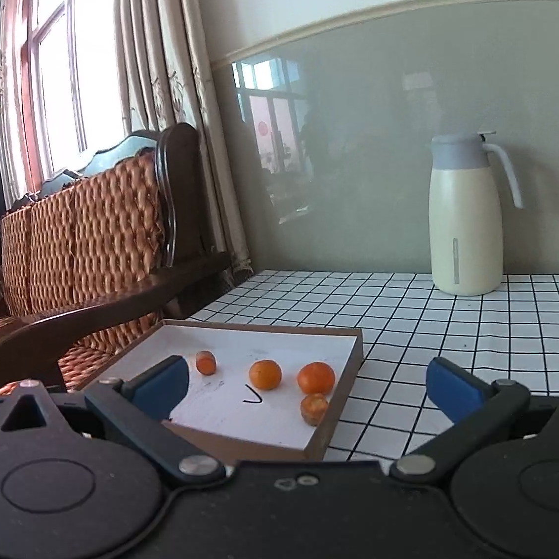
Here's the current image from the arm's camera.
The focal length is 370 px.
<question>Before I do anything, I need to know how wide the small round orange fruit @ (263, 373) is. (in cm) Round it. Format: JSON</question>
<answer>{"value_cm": 4}</answer>
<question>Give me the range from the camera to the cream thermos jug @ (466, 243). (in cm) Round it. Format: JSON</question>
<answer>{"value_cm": 56}</answer>
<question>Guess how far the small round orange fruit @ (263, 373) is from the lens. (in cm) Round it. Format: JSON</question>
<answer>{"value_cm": 43}</answer>
